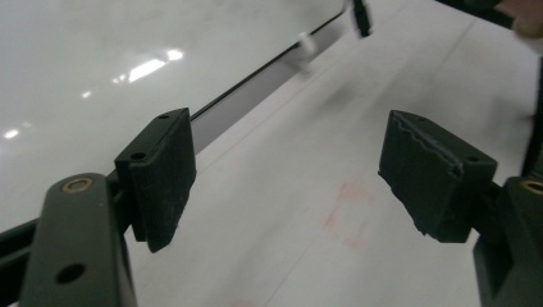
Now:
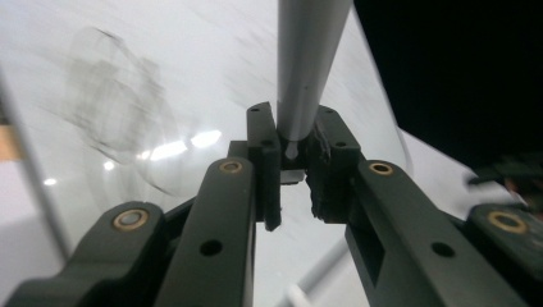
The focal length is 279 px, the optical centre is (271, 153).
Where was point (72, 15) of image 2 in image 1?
out of view
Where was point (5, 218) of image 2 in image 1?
out of view
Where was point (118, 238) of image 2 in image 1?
on the gripper
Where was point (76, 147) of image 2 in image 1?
out of view
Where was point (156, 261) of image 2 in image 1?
on the gripper
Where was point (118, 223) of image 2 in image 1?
on the gripper
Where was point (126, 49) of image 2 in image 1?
out of view
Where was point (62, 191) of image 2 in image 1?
out of view
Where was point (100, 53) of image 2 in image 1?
out of view
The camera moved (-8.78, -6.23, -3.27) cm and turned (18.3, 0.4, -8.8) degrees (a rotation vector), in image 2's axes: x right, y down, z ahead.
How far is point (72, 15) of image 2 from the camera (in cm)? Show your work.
Match in image 1: out of view, so can't triangulate
Estimated depth ≈ 15.5 cm
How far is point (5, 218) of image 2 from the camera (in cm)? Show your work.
Match in image 1: out of view, so can't triangulate
Estimated depth ≈ 22.9 cm
